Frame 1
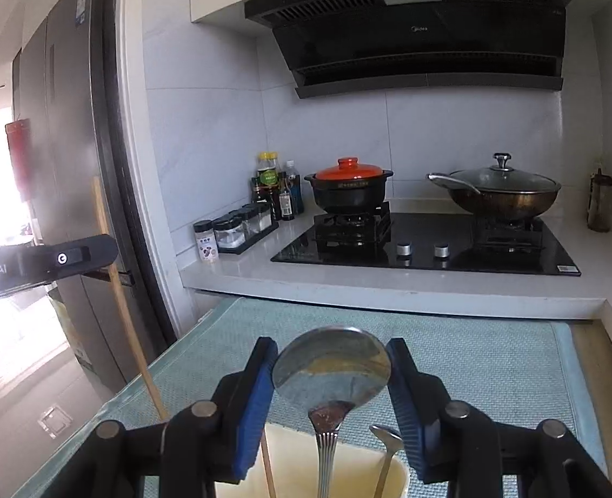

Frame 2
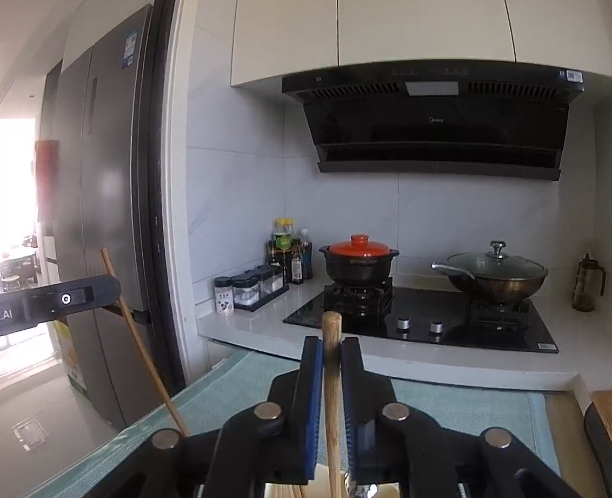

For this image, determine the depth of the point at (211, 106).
about 0.931 meters
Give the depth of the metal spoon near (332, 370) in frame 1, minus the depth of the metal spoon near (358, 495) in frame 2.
-0.185 meters
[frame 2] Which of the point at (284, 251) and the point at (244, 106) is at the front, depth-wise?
the point at (244, 106)
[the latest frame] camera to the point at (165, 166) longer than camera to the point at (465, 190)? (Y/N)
N
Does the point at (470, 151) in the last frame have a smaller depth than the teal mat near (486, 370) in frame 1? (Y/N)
N
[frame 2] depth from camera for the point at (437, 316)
about 0.897 meters
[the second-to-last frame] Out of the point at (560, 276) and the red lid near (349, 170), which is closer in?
the point at (560, 276)
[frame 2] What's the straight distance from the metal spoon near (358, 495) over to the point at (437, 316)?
about 0.695 meters
